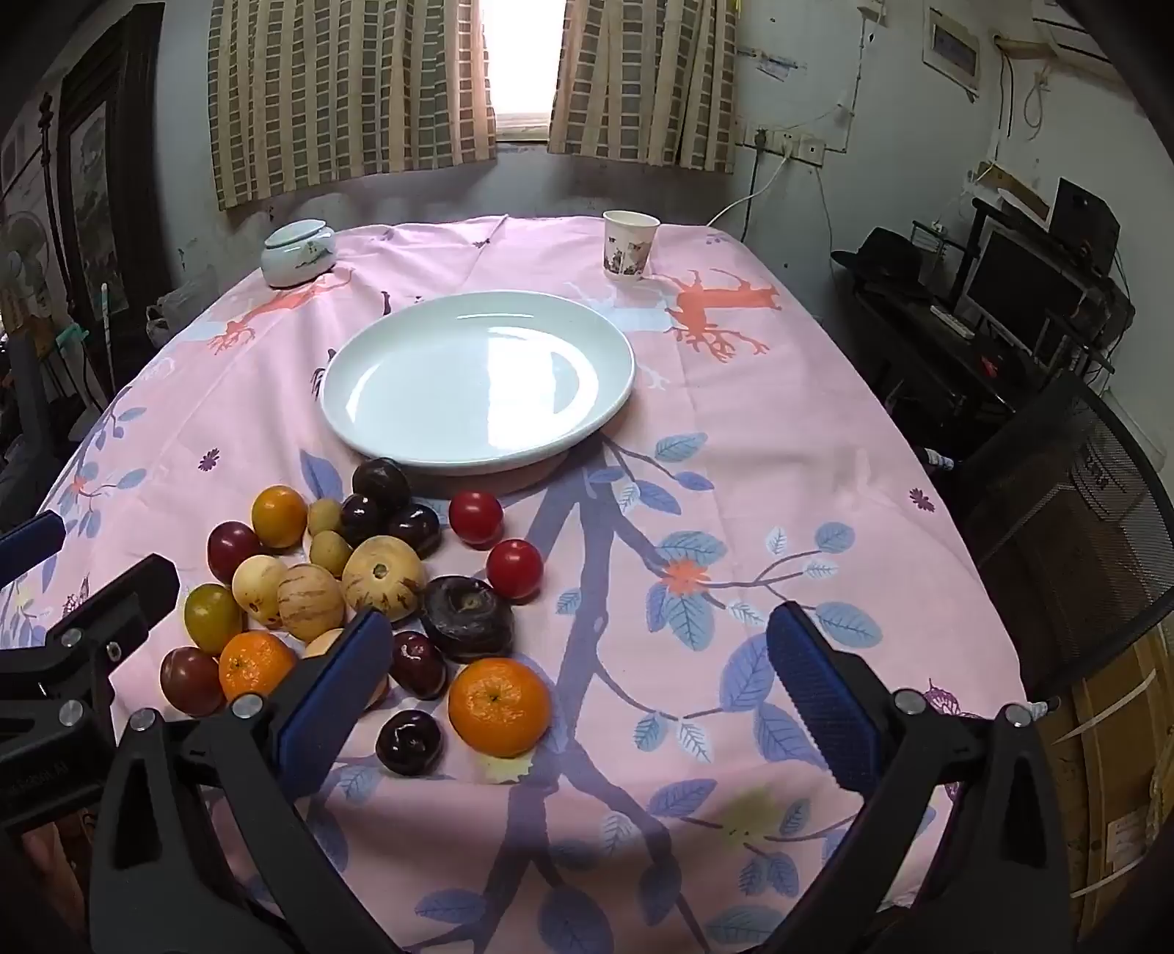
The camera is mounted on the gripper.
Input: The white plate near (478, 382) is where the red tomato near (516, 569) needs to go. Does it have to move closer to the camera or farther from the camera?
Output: farther
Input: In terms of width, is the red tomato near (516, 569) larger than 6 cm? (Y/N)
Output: N
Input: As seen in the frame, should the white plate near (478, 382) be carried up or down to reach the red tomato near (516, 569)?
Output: down
